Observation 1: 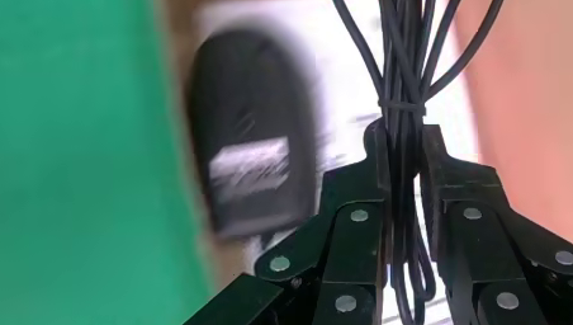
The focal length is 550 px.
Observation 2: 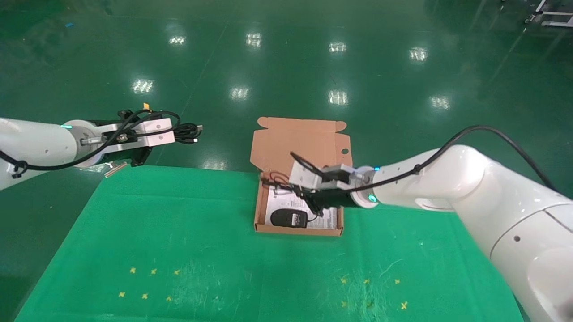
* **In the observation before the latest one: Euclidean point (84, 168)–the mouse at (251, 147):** 8.4 centimeters
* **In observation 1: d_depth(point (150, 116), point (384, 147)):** 16.3 centimeters
